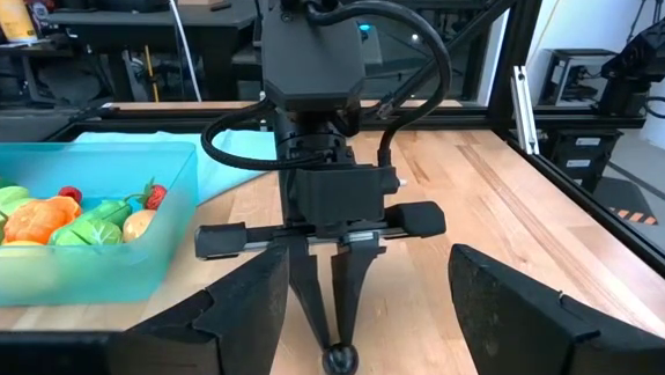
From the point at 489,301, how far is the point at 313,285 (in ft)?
0.616

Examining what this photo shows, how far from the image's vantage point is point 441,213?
0.928 feet

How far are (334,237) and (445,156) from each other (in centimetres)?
35.0

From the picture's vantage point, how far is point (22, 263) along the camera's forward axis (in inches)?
10.84

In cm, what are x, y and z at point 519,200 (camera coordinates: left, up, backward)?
(-23.1, -1.7, -45.8)

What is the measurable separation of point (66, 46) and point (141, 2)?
99.9cm

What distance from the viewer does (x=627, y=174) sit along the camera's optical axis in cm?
225.8

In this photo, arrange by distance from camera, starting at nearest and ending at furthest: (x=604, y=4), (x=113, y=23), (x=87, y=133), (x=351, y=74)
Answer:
1. (x=351, y=74)
2. (x=87, y=133)
3. (x=113, y=23)
4. (x=604, y=4)

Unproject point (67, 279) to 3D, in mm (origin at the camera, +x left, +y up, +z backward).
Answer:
(205, -71, -287)

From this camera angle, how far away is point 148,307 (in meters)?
0.303

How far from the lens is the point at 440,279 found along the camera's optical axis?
335 mm

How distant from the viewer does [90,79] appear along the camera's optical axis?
7.352ft

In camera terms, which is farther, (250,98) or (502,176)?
(250,98)

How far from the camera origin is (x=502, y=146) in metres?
0.602

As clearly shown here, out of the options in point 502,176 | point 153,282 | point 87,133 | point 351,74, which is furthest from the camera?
point 87,133

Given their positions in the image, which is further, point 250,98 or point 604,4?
point 604,4

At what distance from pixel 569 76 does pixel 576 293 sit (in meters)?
3.298

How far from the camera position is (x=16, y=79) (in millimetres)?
3039

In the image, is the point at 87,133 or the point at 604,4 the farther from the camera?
the point at 604,4

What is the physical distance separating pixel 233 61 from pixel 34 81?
80.25 inches

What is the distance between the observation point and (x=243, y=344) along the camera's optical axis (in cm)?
6.9

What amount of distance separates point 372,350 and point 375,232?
3.41 inches

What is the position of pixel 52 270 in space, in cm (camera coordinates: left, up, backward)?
(21.1, -6.3, -28.1)
